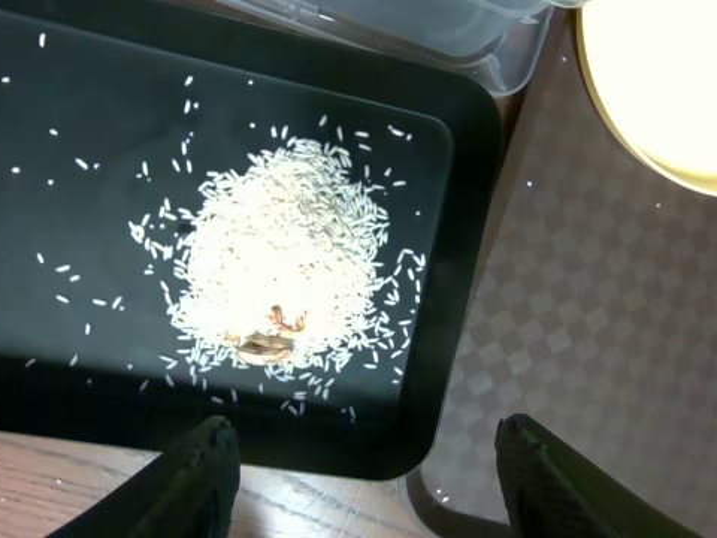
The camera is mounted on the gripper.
Q1. In the wrist cam, what up/down offset separates the end effector's pointing axis from the black tray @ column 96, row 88? Use a full sentence.
A1. Relative to where the jaws point in the wrist view, the black tray is 5.0 cm up.

Q2. In the photo, does the black tray appear to the left of the hand?
A2. Yep.

Q3. After going 10 cm forward, am I still short of the black tray?
A3. Yep.

